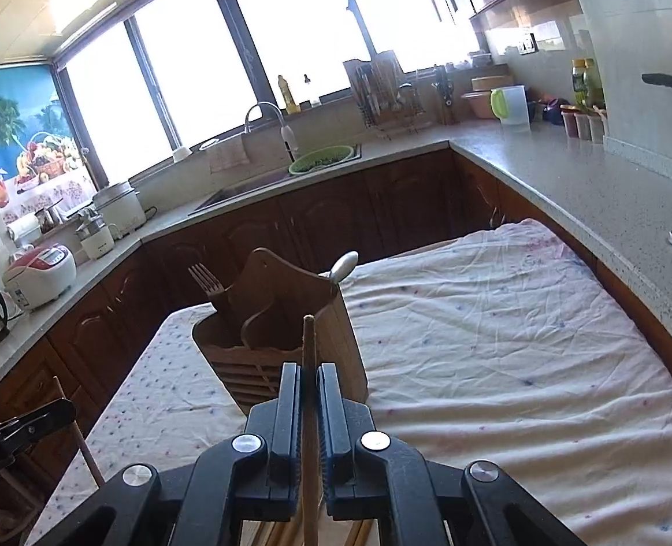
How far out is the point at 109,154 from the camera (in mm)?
2016

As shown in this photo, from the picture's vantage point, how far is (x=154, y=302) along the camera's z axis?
1.498m

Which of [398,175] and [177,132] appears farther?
[177,132]

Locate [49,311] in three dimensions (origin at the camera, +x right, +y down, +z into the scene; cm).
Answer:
(-102.3, 13.5, 97.2)

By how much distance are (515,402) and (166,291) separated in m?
1.639

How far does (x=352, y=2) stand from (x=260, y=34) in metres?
0.554

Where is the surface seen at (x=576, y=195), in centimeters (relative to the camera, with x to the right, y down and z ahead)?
(43.0, -13.9, 51.6)

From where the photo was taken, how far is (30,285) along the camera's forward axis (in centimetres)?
97.8

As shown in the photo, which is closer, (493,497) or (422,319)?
(493,497)

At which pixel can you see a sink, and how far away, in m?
[274,185], 1.382 m

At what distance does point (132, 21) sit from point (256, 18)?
0.859m

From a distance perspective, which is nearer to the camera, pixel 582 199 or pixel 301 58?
pixel 582 199

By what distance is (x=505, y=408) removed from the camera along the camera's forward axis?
0.297 metres

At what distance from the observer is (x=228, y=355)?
333mm

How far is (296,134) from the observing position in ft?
5.688

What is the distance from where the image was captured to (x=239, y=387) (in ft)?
1.187

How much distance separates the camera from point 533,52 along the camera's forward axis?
115.5 centimetres

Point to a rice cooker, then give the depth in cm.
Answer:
(40, 275), 98.2 cm

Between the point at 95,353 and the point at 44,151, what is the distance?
149.7 centimetres
